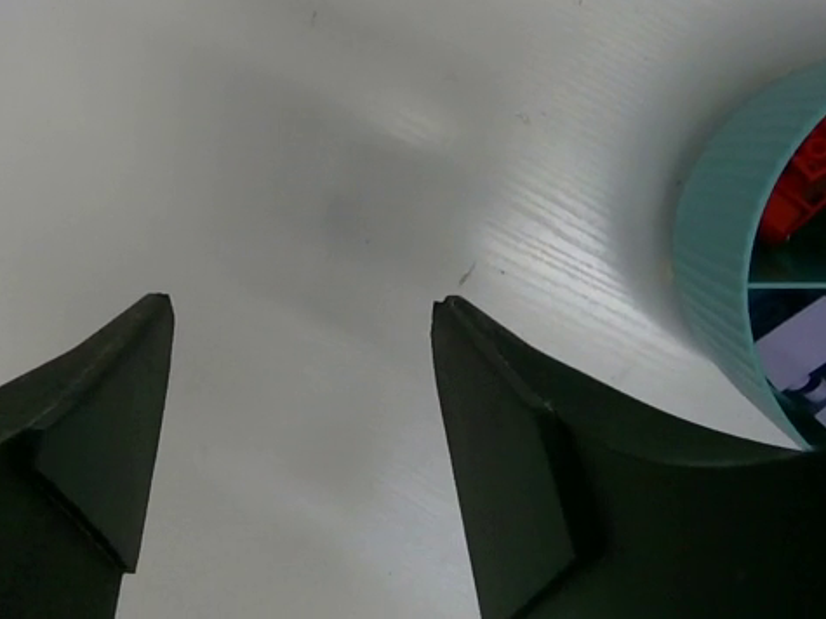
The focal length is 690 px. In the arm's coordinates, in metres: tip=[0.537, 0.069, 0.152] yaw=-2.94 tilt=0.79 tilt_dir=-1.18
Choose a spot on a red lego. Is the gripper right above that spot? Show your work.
Red lego: pixel (819, 171)
Spot straight below the gripper: (373, 227)
Gap right in the picture ≈ 0.152 m
Gap up in the picture ≈ 0.027 m
Picture right, in the arm's axes = (cos(yaw), sin(yaw)) = (cos(-2.94), sin(-2.94)) = (-0.980, -0.200)
Picture up, in the arm's axes = (-sin(yaw), cos(yaw)) = (0.200, -0.980)
Move = gap right * picture right + gap up * picture up = 0.152 * (-0.980, -0.200) + 0.027 * (0.200, -0.980) = (-0.144, -0.057) m
New position = tip + move = (0.537, 0.069) + (-0.144, -0.057) = (0.393, 0.012) m
Length of the move = sqrt((-0.144)^2 + (-0.057)^2) = 0.155 m
Lined up (within 0.02 m)? 0.155 >= 0.02, so no
